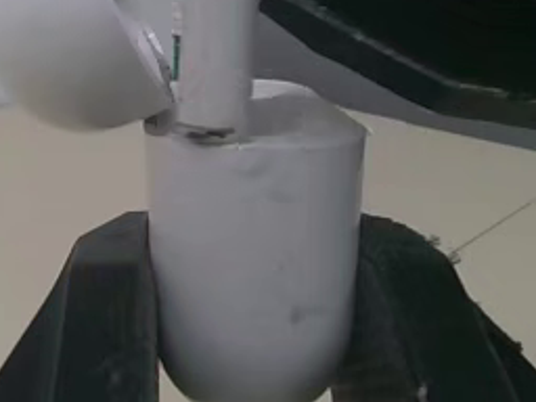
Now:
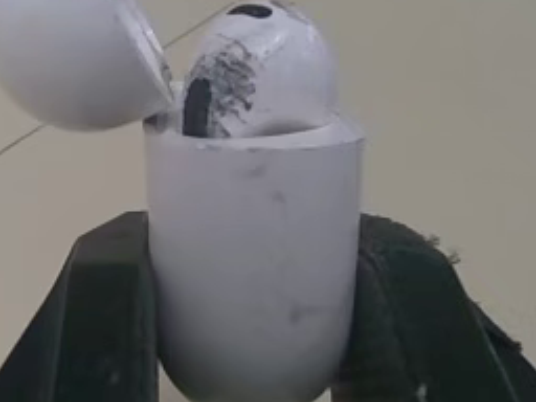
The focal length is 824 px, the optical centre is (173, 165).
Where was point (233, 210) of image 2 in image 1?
moved
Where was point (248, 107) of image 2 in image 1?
moved
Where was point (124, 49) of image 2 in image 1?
moved
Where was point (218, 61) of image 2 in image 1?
moved
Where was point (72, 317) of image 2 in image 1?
on the gripper
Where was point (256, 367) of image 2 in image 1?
moved
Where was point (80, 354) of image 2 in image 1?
on the gripper
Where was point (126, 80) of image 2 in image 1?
moved
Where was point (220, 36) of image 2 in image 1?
moved
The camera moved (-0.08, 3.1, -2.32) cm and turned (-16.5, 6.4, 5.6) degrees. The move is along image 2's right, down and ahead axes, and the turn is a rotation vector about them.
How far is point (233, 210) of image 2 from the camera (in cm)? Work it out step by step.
In image 1: it moved, so can't triangulate
Depth by eye ≈ 7.1 cm
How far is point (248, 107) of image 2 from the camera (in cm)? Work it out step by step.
In image 1: it moved, so can't triangulate
Depth by eye ≈ 7.2 cm
